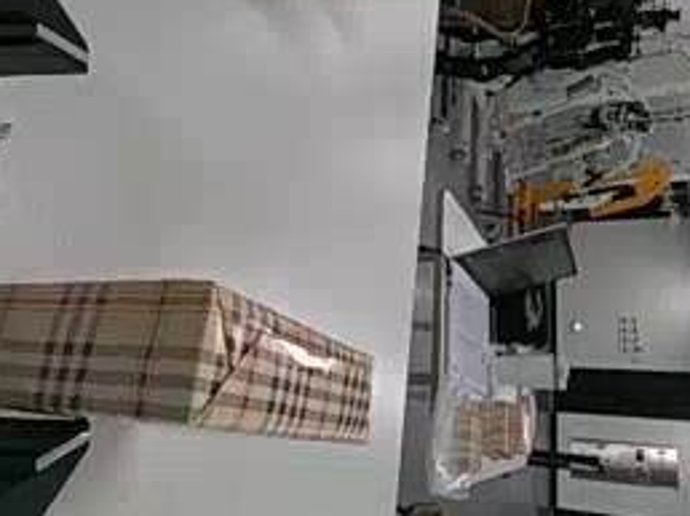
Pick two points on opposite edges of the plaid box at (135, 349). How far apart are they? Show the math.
Real size ≈ 3.1 cm
Edge pixels: (129, 416), (143, 281)
Size in the image = √((143 - 129)² + (416 - 281)²) = 136 px
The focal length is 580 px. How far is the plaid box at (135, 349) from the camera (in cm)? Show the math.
Depth = focal length × real size / size in the image = 580 × 3.1 / 136 = 13.2 cm
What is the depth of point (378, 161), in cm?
51.8
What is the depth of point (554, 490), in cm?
620.1
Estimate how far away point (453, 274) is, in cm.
116.7
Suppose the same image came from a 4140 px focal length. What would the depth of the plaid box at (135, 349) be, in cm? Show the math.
Depth = focal length × real size / size in the image = 4140 × 3.1 / 136 = 94.4 cm
